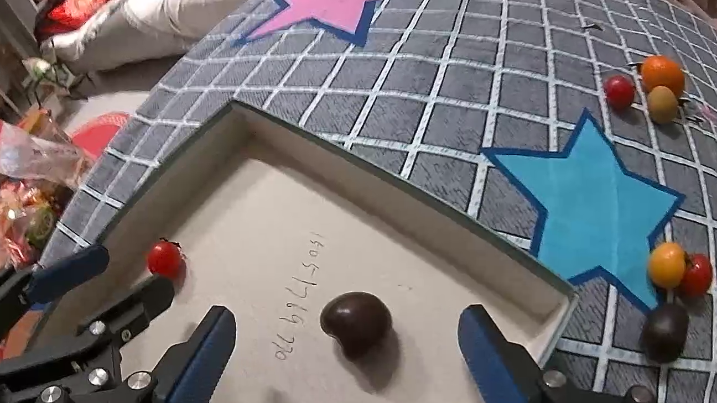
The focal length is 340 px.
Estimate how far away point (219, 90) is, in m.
0.267
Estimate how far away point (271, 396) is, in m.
0.133
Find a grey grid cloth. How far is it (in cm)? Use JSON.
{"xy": [491, 57], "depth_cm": 21.2}
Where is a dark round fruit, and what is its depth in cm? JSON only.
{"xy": [355, 319], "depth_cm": 12.3}
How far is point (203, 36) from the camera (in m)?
1.081
